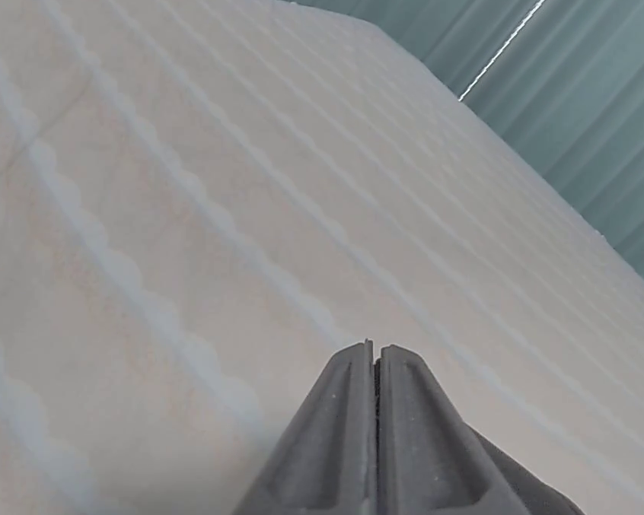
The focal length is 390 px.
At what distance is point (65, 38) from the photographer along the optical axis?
0.865 ft

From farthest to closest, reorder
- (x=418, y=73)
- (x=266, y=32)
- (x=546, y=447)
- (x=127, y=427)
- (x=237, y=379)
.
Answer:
(x=418, y=73) > (x=266, y=32) > (x=546, y=447) > (x=237, y=379) > (x=127, y=427)

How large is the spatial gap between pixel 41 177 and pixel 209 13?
1.202 ft

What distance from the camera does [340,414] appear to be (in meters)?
0.078

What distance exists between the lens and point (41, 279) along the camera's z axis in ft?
0.565

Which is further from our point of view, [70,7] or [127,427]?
[70,7]

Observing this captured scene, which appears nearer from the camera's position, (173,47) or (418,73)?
(173,47)

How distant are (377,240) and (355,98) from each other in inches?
11.05

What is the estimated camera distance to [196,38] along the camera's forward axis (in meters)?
0.384

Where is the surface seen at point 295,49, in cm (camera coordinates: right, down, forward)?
(-4.6, -30.1, 52.6)

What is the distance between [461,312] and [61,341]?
29.5 centimetres

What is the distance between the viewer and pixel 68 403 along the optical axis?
152mm

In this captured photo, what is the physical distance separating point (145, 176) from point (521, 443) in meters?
0.324

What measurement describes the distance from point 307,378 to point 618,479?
1.056 feet

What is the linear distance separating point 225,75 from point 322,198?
0.170m

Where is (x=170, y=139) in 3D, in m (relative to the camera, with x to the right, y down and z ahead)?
(-0.113, -0.081, 0.275)

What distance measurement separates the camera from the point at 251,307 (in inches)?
9.17

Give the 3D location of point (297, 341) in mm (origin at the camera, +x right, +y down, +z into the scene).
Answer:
(-15, 49, 236)

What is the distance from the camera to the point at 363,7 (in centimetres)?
126.2

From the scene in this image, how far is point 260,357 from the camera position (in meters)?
0.217

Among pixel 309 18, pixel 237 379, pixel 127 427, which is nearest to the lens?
pixel 127 427

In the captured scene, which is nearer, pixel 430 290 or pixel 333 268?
pixel 333 268

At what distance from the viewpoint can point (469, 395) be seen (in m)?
0.280
